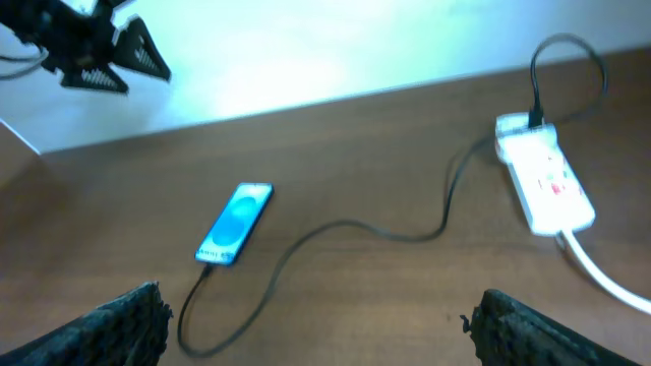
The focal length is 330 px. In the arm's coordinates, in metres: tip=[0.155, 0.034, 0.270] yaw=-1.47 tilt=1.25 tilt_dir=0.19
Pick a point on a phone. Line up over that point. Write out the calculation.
Phone: pixel (227, 237)
Spot straight below the gripper: below the image
Gap right in the image ≈ -0.228 m
Gap up in the image ≈ 0.267 m
Image right, in the arm's axes = (cos(yaw), sin(yaw)) = (cos(-1.47), sin(-1.47)) = (0.101, -0.995)
Image up, in the arm's axes = (-sin(yaw), cos(yaw)) = (0.995, 0.101)
Move = gap right · image right + gap up · image up = -0.228 · (0.101, -0.995) + 0.267 · (0.995, 0.101) = (0.243, 0.254) m
Target = tip + move = (0.155, 0.034) + (0.243, 0.254) = (0.398, 0.288) m
Length of the move = √(0.243² + 0.254²) = 0.352 m
Lined up before the move (within 0.02 m)? 0.352 ≥ 0.02, so no
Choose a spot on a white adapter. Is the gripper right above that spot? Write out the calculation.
White adapter: pixel (554, 201)
Spot straight below the gripper: below the image
Gap right in the image ≈ 0.212 m
Gap up in the image ≈ 0.221 m
Image right, in the arm's axes = (cos(yaw), sin(yaw)) = (cos(-1.47), sin(-1.47)) = (0.101, -0.995)
Image up, in the arm's axes = (-sin(yaw), cos(yaw)) = (0.995, 0.101)
Move = gap right · image right + gap up · image up = 0.212 · (0.101, -0.995) + 0.221 · (0.995, 0.101) = (0.241, -0.189) m
Target = tip + move = (0.155, 0.034) + (0.241, -0.189) = (0.396, -0.155) m
Length of the move = √(0.241² + (-0.189)²) = 0.306 m
Lined up (within 0.02 m)? 0.306 ≥ 0.02, so no
